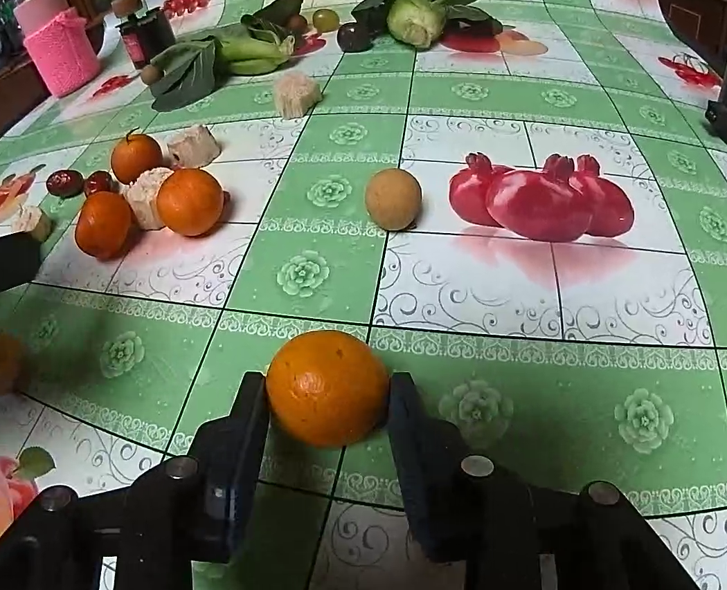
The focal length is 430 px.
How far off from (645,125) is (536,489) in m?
0.237

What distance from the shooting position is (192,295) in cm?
16.7

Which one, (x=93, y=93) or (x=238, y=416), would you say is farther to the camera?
(x=93, y=93)

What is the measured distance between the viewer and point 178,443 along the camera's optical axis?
0.417 ft

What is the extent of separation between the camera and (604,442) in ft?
0.366

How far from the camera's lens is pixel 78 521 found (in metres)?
0.059

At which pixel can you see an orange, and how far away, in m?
(327, 386), 0.107 m

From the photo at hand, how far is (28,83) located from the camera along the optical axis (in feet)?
3.286

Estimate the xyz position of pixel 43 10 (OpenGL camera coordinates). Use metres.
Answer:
(-0.366, 0.336, -0.309)

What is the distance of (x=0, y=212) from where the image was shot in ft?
0.808

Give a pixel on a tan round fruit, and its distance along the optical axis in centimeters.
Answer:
[392, 199], 16.1 centimeters

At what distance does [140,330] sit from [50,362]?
0.051 metres

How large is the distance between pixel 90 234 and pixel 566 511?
0.207 metres

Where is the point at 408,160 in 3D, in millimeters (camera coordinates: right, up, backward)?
(23, 66, -202)

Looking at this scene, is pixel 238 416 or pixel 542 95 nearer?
pixel 238 416

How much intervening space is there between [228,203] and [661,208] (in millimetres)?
213

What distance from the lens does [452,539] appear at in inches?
2.69

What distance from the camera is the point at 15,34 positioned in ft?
3.129

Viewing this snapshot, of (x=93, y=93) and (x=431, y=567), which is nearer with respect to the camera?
(x=431, y=567)
